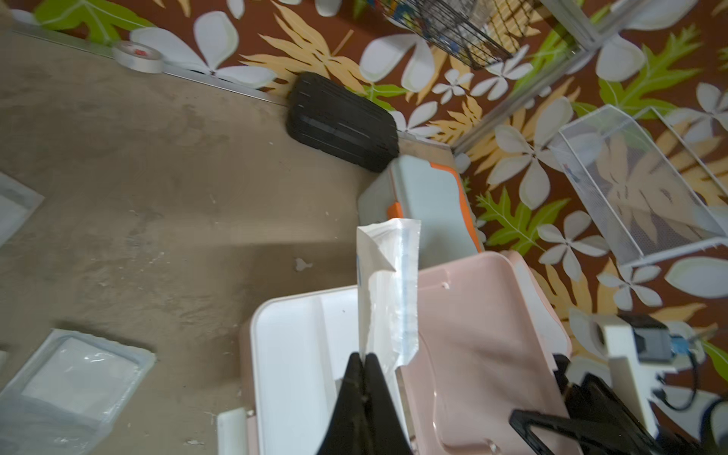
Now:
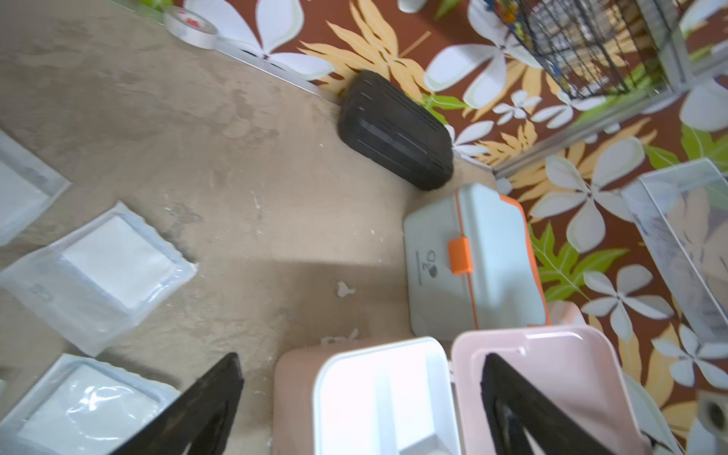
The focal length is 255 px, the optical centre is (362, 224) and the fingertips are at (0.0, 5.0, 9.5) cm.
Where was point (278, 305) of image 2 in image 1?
[240, 281]
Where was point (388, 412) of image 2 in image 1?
[323, 342]
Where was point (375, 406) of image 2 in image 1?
[311, 339]
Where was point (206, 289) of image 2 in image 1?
[173, 273]
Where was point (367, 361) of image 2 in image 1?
[301, 304]
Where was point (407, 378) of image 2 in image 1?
[343, 318]
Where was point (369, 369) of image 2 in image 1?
[305, 312]
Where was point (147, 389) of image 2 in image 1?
[126, 354]
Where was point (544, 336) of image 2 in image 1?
[462, 268]
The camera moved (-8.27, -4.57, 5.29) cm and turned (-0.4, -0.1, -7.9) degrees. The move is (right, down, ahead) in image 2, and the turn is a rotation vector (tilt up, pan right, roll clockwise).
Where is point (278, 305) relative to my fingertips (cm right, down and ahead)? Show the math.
Same point in image 1: (240, 281)
Lens distortion: small
Without the rotation = (240, 281) rotated by (0.4, 0.1, 7.9) degrees = (234, 262)
Parallax in x = 234 - 278 = -44 px
Pixels from centre = 234 - 362 = -128 px
Depth = (focal length × move right - pixels from centre × move ahead) / parallax = (255 × (-8.27) - (-128) × 5.29) / (-44) = (-2108.85 - (-677.12)) / (-44) = -1431.73 / (-44) = 32.5 cm
Right of the camera ≈ -10.7 cm
Down from the camera ≈ 9.6 cm
From the fingertips = (right, down, depth) - fingertips = (-10.7, 9.6, 32.5) - (0.0, 5.0, 9.5) = (-10.7, 4.6, 23.0) cm
Is that point where the fingertips would close? no
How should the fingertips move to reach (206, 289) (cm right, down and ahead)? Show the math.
Same point in image 1: (173, 273)
Lens distortion: small
Without the rotation = (173, 273) rotated by (0.4, 0.1, 7.9) degrees = (169, 245)
Parallax in y = 245 - 289 = -44 px
Pixels from centre = 245 - 224 = 21 px
Depth = (focal length × move down - pixels from centre × move ahead) / parallax = (255 × (-4.57) - 21 × 5.29) / (-44) = (-1165.35 - 111.09) / (-44) = -1276.44 / (-44) = 29.0 cm
Right of the camera ≈ -17.7 cm
Down from the camera ≈ 6.9 cm
From the fingertips = (right, down, depth) - fingertips = (-17.7, 6.9, 29.0) - (0.0, 5.0, 9.5) = (-17.7, 1.9, 19.5) cm
Is that point where the fingertips would close? no
